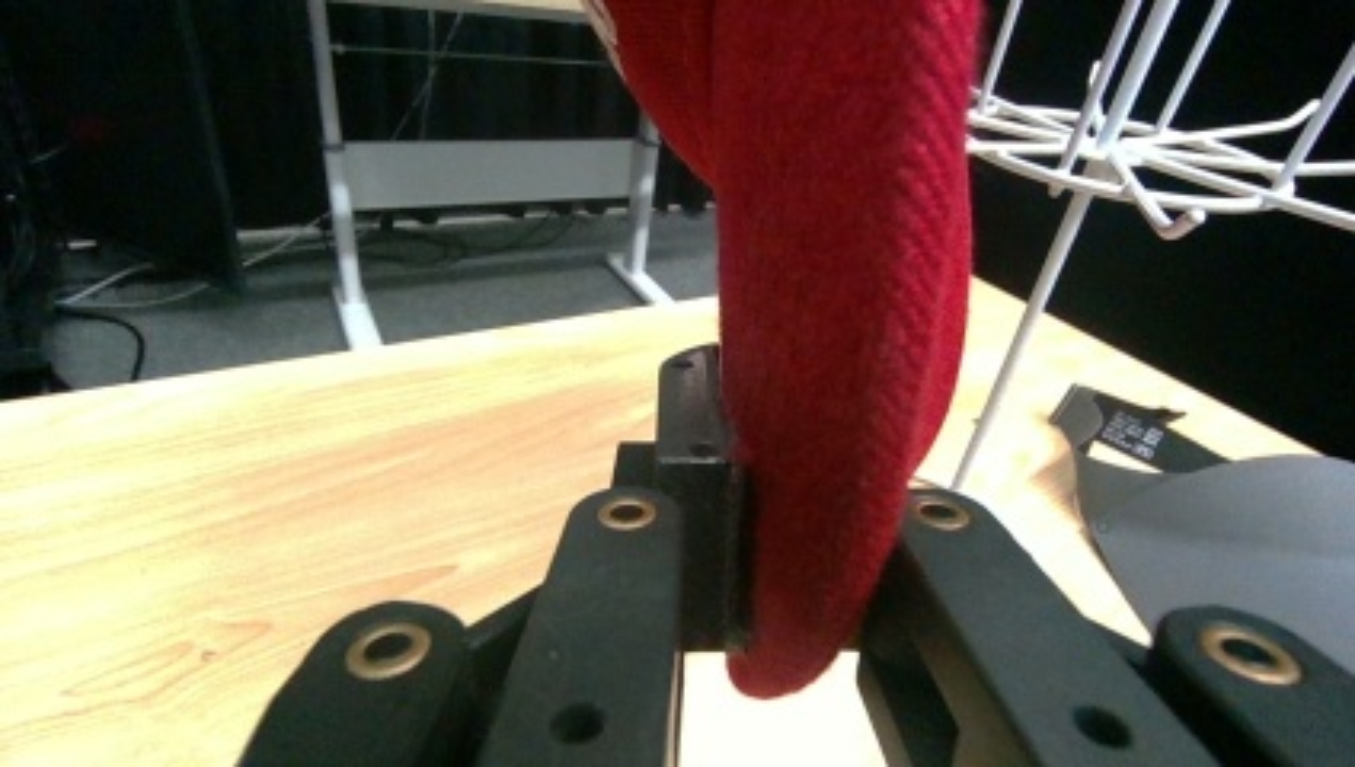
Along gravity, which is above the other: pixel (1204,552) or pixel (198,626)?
pixel (1204,552)
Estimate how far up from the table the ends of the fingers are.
17.3 centimetres
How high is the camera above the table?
23.7 centimetres
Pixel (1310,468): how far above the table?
7.0 centimetres
